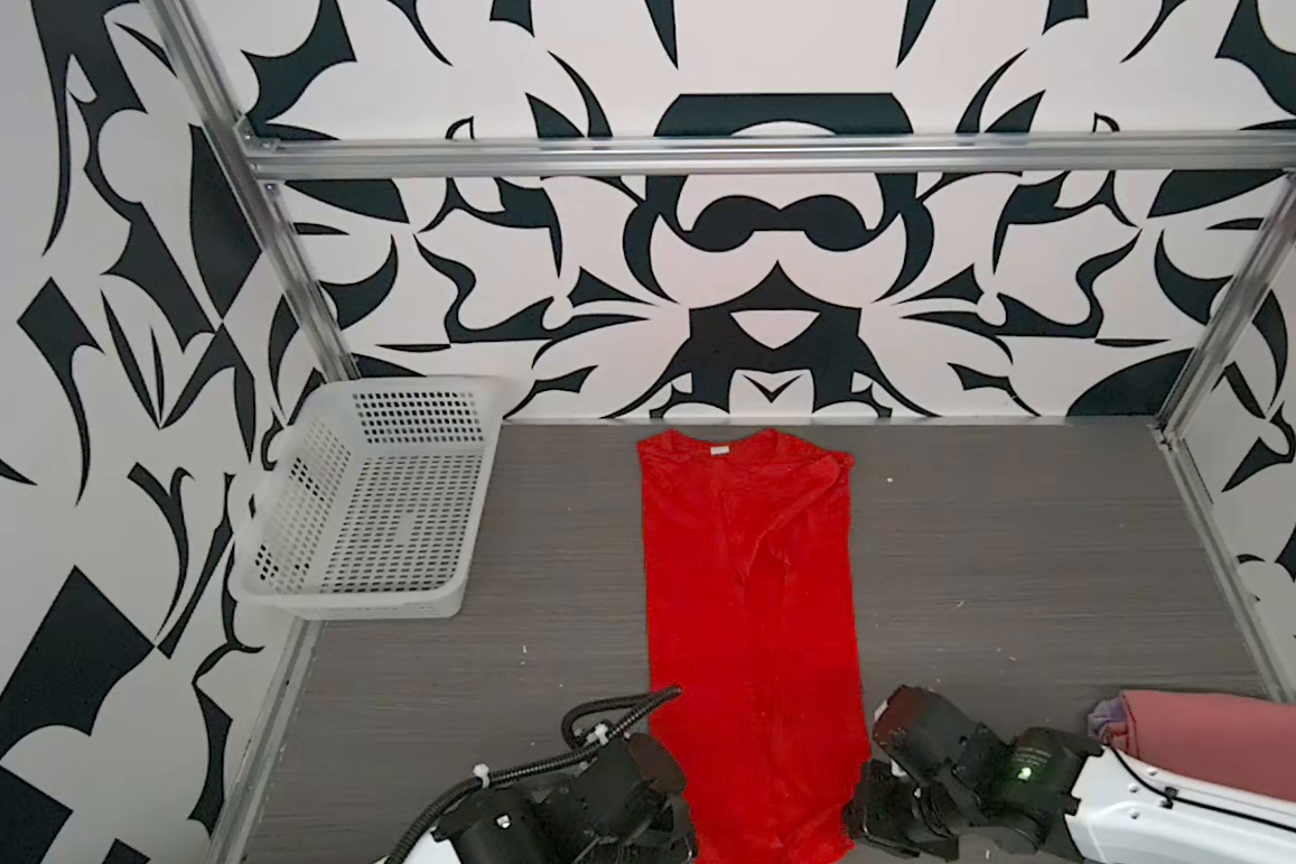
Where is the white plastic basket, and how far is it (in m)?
(373, 499), 1.143 m
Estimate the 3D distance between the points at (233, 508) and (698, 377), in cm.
61.4
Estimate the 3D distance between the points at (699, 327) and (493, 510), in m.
0.372
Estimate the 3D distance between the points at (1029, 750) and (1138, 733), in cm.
32.5
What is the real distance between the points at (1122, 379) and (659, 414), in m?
0.681
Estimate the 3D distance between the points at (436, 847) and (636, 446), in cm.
72.8
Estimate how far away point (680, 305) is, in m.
1.136
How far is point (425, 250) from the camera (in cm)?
106.7
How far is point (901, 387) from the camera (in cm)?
124.7
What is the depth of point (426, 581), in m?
0.933
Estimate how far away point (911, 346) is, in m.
1.195
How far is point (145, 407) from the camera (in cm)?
82.0
